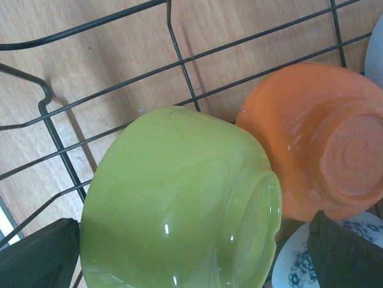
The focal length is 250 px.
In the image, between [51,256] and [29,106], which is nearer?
[51,256]

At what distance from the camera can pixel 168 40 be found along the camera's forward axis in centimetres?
19.0

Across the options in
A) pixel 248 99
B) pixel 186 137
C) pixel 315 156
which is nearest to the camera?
pixel 186 137

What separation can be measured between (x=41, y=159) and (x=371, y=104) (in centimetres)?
22.2

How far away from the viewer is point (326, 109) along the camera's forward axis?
0.454ft

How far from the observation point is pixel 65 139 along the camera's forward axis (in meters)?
0.192

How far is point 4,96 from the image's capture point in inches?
7.18

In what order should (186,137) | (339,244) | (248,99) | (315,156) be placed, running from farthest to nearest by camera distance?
(248,99)
(315,156)
(186,137)
(339,244)

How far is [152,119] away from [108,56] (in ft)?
0.357

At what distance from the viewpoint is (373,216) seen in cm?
18.5

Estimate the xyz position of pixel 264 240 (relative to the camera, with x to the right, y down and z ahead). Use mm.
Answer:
(36, 47, 121)

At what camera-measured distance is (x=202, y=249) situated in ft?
0.263

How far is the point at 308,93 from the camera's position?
0.480 ft

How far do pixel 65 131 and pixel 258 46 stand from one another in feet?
0.537

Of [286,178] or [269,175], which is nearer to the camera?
[269,175]

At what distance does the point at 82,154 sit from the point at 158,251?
139 millimetres

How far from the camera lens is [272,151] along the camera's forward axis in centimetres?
15.2

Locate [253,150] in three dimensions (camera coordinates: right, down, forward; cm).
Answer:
(2.7, 0.3, 10.7)

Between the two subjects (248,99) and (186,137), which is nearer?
(186,137)

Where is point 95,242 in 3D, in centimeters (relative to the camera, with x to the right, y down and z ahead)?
(-3.3, 3.4, 8.6)

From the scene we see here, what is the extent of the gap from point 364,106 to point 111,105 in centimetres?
16.5

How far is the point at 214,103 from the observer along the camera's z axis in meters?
0.200

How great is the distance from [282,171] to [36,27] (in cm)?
19.5
